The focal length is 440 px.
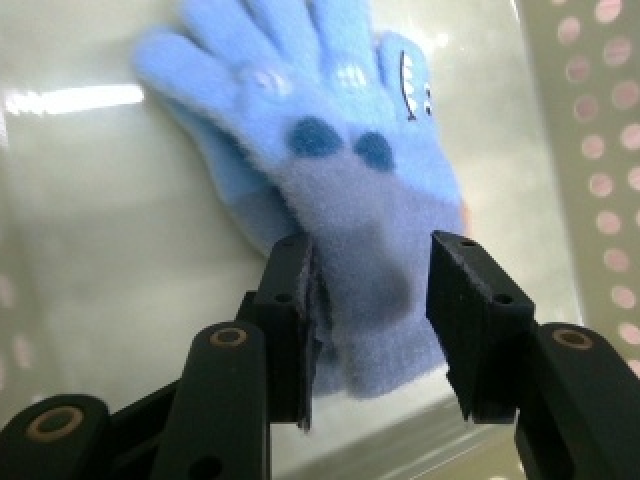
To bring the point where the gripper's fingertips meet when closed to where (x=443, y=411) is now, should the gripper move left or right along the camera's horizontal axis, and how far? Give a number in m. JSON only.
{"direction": "right", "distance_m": 0.034}

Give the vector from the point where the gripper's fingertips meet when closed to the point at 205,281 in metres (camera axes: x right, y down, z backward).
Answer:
(-0.051, 0.006, -0.028)

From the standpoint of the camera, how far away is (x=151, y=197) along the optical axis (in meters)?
0.136

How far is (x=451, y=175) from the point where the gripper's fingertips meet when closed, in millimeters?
45

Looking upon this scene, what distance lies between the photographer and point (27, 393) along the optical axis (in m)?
0.115

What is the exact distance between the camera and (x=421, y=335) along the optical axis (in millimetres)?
114

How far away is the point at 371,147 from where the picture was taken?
111 millimetres

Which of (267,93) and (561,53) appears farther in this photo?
(561,53)

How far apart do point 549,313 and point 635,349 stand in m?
0.033

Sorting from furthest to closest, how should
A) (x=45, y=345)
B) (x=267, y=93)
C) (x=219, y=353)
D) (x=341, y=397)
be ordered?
1. (x=341, y=397)
2. (x=45, y=345)
3. (x=267, y=93)
4. (x=219, y=353)

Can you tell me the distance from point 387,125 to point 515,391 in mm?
76

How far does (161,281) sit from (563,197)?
0.529ft

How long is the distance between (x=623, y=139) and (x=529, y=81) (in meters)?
0.046

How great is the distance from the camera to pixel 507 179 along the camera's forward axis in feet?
0.579

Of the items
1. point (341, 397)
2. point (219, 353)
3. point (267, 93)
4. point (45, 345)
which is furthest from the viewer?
point (341, 397)

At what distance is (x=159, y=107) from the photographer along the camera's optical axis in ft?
0.448

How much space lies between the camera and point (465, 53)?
171mm

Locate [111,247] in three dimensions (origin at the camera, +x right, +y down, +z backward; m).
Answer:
(-0.063, 0.002, -0.133)

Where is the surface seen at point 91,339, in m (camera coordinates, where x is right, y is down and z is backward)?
(-0.068, 0.029, -0.130)

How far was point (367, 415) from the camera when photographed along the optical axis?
0.515ft

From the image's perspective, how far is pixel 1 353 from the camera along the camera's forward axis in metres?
0.108

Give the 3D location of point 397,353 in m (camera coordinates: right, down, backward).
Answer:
(0.020, 0.029, -0.109)

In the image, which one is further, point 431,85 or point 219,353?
point 431,85

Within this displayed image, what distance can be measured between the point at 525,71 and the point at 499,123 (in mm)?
27

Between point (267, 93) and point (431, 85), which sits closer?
point (267, 93)

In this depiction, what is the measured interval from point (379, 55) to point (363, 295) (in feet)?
0.252

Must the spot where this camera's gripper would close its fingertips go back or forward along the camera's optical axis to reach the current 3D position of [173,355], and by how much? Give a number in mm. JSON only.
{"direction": "forward", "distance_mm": 25}
